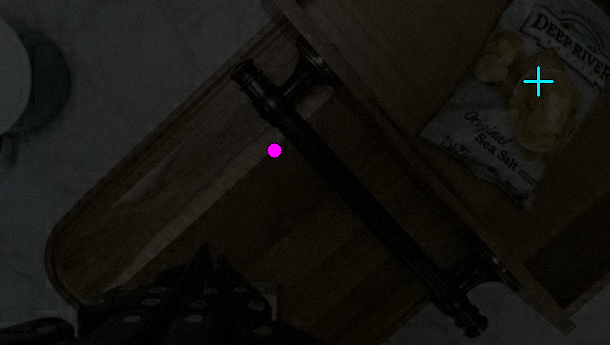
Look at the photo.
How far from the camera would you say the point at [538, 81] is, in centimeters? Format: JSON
{"answer_cm": 36.2}
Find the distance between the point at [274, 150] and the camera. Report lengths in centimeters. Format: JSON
{"answer_cm": 42.3}
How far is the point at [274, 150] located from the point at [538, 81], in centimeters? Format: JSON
{"answer_cm": 23.3}
